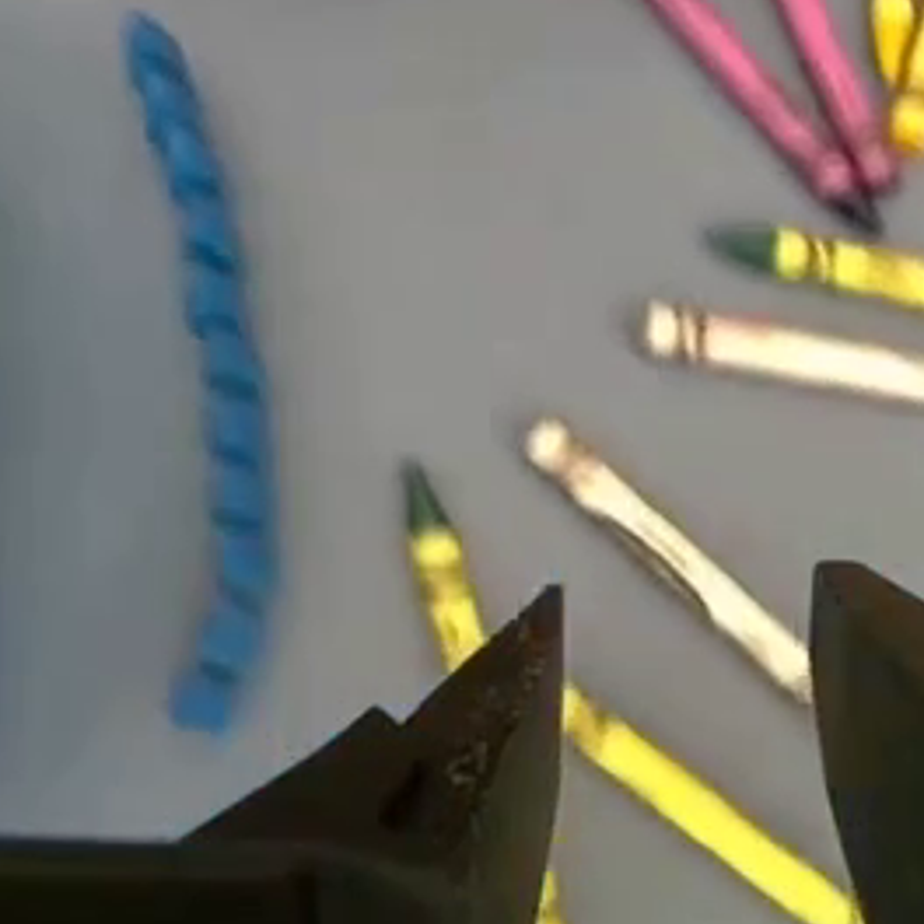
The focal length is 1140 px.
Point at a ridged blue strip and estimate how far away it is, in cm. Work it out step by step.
Position in the image: (232, 411)
Edge pixels: (184, 50), (233, 713)
Apparent size = √((233 − 184)² + (713 − 50)²) = 665 px
True size ≈ 12.5 cm
Depth = focal length × true size ÷ apparent size = 1140 × 12.5 ÷ 665 = 21.4 cm
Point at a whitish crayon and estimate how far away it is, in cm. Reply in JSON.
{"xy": [659, 540], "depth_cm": 21.0}
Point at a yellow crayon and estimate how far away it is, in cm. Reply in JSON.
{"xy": [652, 785], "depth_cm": 20.2}
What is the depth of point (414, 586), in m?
0.210
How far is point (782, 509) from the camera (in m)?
0.221
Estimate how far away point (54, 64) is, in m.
0.222
